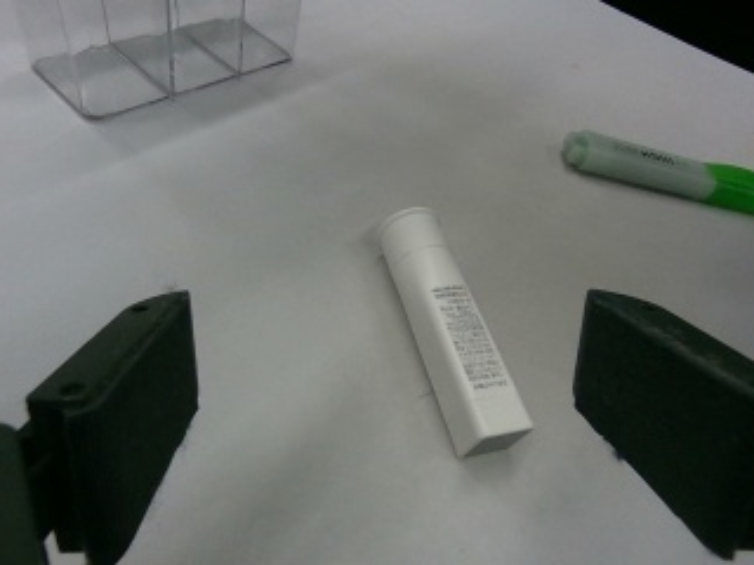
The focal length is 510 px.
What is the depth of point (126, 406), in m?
0.07
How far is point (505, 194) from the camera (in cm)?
25.7
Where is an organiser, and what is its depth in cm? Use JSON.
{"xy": [159, 48], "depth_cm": 22.9}
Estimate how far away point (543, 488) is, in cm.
16.1
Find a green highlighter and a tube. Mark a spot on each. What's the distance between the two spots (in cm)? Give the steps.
Green highlighter: at (675, 173), depth ≈ 27.6 cm
Tube: at (453, 333), depth ≈ 16.6 cm
Gap across the image ≈ 16.3 cm
Depth gap = 27.6 - 16.6 = 11.0 cm
Straight-line distance = √(gap across the image² + depth gap²) = √(16.3² + 11.0²) = 19.7 cm
